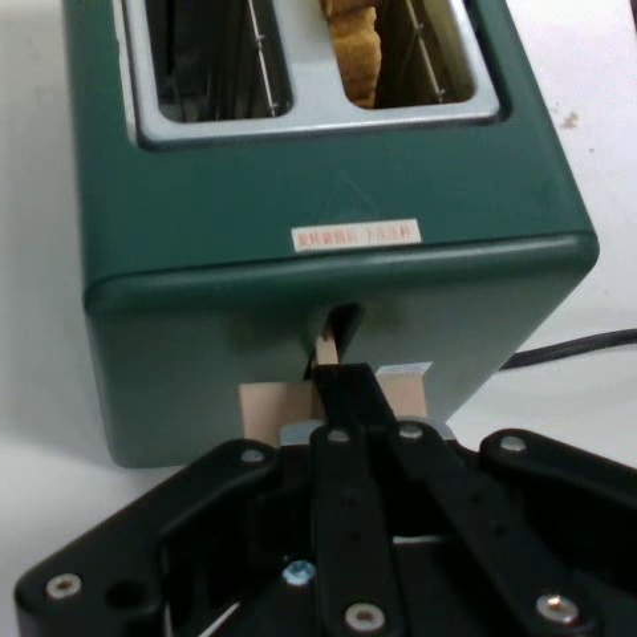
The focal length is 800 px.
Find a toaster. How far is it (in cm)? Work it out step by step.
Position in the image: (260, 211)
Edges: (80, 235), (581, 201)
Size in pixels = sqrt((581 - 80)^2 + (235 - 201)^2) = 502 px
Actual size ≈ 12.4 cm
Depth = focal length * actual size / size in pixels = 800 * 12.4 / 502 = 19.8 cm
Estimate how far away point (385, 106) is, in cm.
27.1
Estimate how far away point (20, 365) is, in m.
0.35
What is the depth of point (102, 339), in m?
0.20
